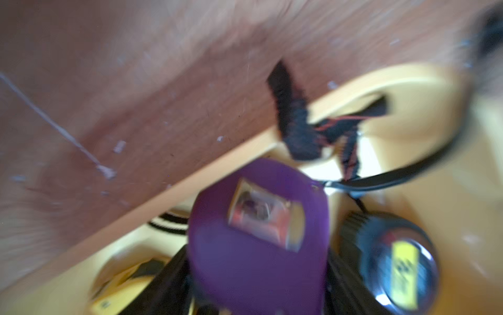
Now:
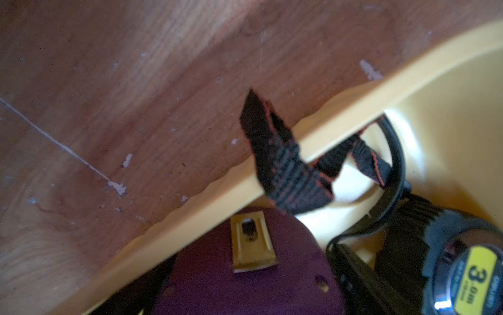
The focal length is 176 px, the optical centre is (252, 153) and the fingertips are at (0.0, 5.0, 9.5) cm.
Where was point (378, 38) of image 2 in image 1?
[343, 66]
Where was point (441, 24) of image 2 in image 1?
[391, 60]
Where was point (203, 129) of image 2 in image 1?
[193, 125]
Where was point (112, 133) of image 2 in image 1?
[108, 120]
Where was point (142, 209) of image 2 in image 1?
[128, 194]
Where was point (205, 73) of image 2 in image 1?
[199, 77]
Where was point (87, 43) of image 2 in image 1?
[96, 39]
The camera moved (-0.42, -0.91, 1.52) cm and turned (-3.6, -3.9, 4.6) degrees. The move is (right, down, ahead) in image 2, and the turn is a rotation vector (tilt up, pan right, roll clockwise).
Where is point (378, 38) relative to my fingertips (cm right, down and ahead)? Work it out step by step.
In image 1: (343, 66)
Lens distortion: small
Without the rotation = (343, 66) rotated by (3.6, 3.9, -4.6) degrees = (354, 40)
Shift in x = 354 - 378 = -24 px
Pixels from centre = 354 - 252 = 102 px
Depth = (focal length · move right - pixels from centre · move ahead) / shift = (176 · (-0.42) - 102 · 1.52) / (-24) = (-73.92 - 155.04) / (-24) = -228.96 / (-24) = 9.5 cm
Right of the camera ≈ 6.8 cm
Down from the camera ≈ -5.8 cm
From the fingertips = (right, down, depth) - fingertips = (6.8, -5.8, 9.5) - (0.0, 5.0, 9.5) = (6.8, -10.8, 0.0) cm
Is that point where the fingertips would close? no
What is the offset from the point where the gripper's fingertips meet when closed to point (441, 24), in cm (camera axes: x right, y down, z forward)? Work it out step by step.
In image 1: (391, 60)
Lens distortion: small
Without the rotation = (391, 60) rotated by (3.6, 3.9, -4.6) degrees = (408, 27)
Shift in x = 408 - 441 = -33 px
Pixels from centre = 408 - 252 = 156 px
Depth = (focal length · move right - pixels from centre · move ahead) / shift = (176 · (-0.42) - 156 · 1.52) / (-33) = (-73.92 - 237.12) / (-33) = -311.04 / (-33) = 9.4 cm
Right of the camera ≈ 10.1 cm
Down from the camera ≈ -6.5 cm
From the fingertips = (right, down, depth) - fingertips = (10.1, -6.5, 9.4) - (0.0, 5.0, 9.5) = (10.1, -11.5, -0.1) cm
Is that point where the fingertips would close? no
